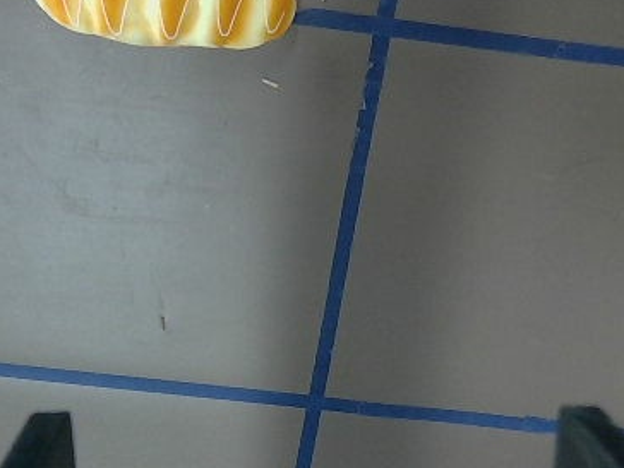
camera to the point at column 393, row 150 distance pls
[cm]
around 46.8 cm

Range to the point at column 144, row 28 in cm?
around 40.2 cm

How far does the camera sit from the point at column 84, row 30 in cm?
around 40.5 cm

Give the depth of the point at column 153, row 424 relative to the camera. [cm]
around 51.8 cm

